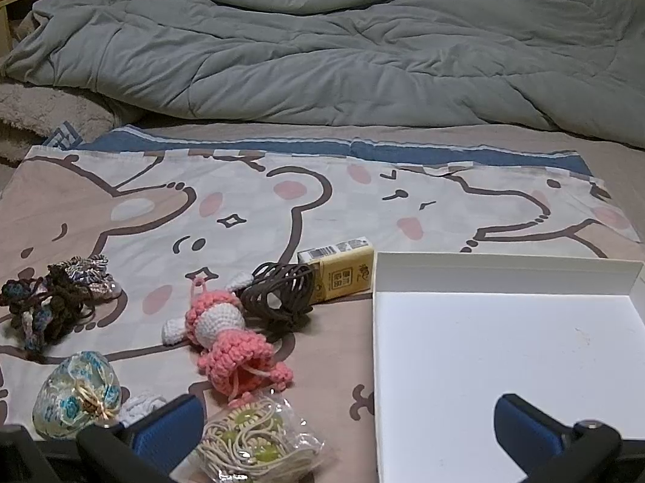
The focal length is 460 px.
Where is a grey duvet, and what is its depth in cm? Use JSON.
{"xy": [196, 39], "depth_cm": 76.4}
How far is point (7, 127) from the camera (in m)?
0.643
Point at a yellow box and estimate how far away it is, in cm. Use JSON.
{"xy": [344, 266], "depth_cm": 43.9}
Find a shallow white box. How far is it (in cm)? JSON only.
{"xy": [580, 337], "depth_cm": 42.0}
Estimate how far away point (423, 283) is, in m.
0.455
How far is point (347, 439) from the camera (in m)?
0.343
